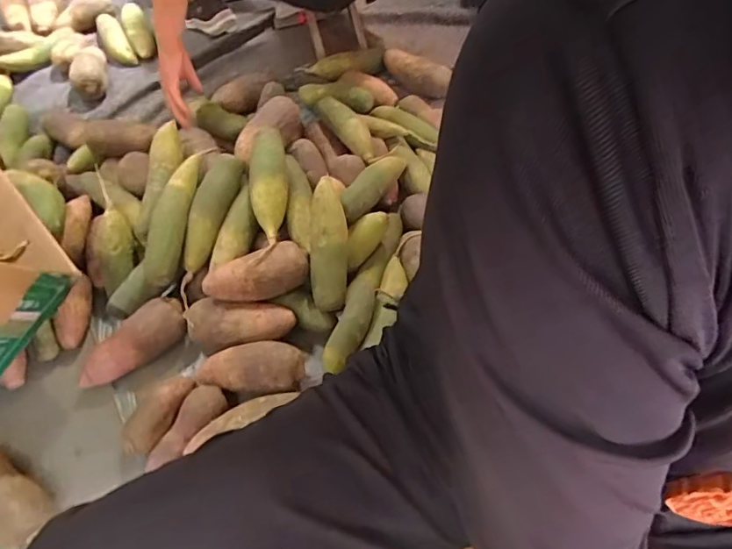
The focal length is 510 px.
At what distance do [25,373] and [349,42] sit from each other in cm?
114.5

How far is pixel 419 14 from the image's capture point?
1.36 metres

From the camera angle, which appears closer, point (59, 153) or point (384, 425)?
point (384, 425)

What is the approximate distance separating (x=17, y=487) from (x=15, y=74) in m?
1.06

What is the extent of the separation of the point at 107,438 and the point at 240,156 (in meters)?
0.50

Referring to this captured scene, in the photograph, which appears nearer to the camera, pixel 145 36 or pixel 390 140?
pixel 390 140

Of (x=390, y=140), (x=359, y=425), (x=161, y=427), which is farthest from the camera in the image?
(x=390, y=140)

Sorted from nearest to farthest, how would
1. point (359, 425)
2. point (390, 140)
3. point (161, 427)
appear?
point (359, 425), point (161, 427), point (390, 140)

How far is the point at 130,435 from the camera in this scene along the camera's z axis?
74.1 centimetres

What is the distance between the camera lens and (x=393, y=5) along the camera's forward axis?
136.1cm

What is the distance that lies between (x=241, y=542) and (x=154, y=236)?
585mm

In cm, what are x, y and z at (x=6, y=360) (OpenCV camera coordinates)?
(-51.9, 12.4, 73.4)

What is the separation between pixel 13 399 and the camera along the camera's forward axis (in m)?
0.82

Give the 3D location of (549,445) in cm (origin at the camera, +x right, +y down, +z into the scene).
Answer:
(6.6, 6.2, 18.4)

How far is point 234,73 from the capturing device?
1.29 m

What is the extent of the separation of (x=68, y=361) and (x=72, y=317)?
0.248 ft

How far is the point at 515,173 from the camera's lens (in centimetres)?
14.3

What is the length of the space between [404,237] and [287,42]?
76.5 centimetres

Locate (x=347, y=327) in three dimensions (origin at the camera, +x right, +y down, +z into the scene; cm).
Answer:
(-2.9, 8.2, 78.6)

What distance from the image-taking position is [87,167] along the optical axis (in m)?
1.00

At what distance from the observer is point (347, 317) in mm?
786

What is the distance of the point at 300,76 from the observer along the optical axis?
1223 millimetres
